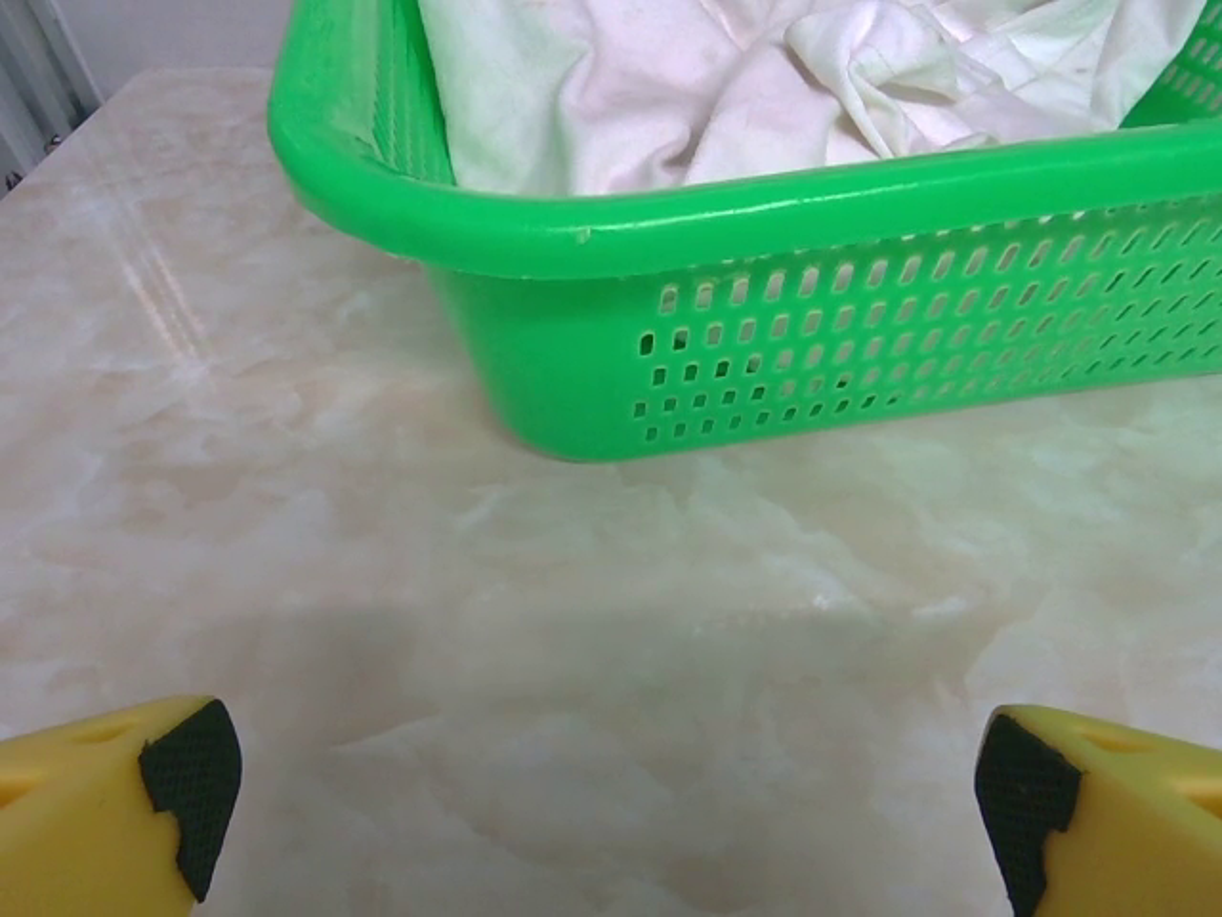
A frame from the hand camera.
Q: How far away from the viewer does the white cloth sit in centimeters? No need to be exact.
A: 25 cm
